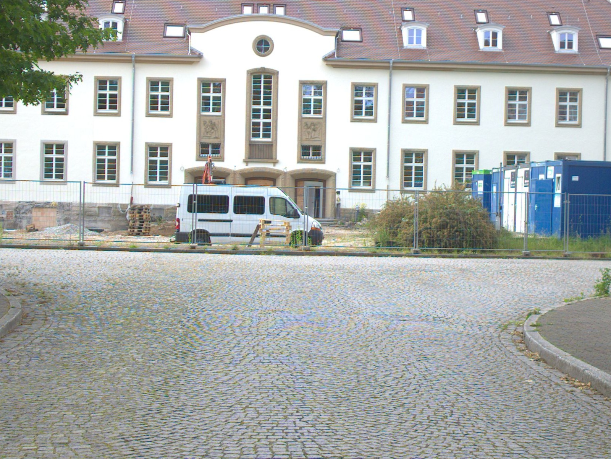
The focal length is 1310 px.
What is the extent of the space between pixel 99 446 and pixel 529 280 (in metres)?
20.5

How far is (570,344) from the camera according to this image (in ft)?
47.9

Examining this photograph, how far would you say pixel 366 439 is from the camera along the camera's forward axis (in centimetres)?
854

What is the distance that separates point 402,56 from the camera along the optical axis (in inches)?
2934

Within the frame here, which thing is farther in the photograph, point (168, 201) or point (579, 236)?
point (168, 201)

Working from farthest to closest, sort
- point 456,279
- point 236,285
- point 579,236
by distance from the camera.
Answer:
point 579,236 → point 456,279 → point 236,285

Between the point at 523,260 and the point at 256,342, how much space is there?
23461 mm

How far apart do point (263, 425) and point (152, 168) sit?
219ft

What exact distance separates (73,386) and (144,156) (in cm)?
6453

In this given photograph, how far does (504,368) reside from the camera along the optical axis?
506 inches

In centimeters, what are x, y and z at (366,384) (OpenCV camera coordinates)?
(51, 129, 1099)

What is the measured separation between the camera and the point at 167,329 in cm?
1561

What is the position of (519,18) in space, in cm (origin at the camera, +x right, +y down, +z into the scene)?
(1282, -1256, 7843)

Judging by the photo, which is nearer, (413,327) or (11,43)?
(413,327)

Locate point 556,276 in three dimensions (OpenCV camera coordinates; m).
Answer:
(5.70, 1.06, 29.72)

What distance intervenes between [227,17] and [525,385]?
64.7m

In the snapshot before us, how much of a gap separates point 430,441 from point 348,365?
3498 millimetres

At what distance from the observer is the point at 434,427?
29.7 ft

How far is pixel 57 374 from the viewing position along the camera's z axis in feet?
38.5

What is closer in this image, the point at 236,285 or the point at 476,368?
the point at 476,368

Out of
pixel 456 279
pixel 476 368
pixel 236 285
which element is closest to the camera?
pixel 476 368

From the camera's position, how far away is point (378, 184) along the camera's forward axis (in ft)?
247

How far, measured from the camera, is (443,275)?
2853 centimetres
